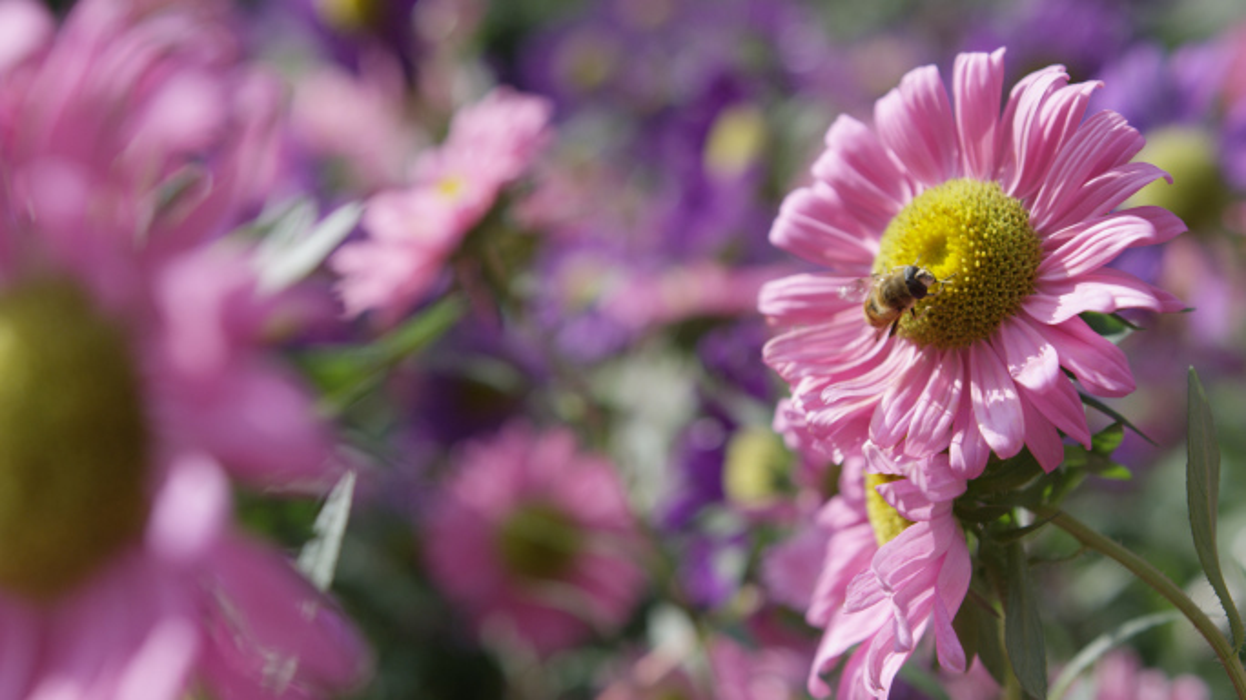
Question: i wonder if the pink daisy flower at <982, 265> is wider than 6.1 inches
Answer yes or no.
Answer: no

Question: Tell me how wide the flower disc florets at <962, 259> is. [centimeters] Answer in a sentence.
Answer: Width-wise, the flower disc florets at <962, 259> comes in at 2.5 centimeters.

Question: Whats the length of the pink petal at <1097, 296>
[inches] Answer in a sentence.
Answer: From one end to the other, the pink petal at <1097, 296> is roughly 0.9 inches.

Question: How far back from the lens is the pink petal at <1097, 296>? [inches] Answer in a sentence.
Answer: The pink petal at <1097, 296> is at a depth of 7.2 inches.

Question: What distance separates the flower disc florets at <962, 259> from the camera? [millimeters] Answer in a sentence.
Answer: Along the camera's viewing axis, the flower disc florets at <962, 259> is 204 millimeters out.

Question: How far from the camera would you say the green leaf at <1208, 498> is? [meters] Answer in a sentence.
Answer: From the lens, the green leaf at <1208, 498> is about 0.184 meters away.

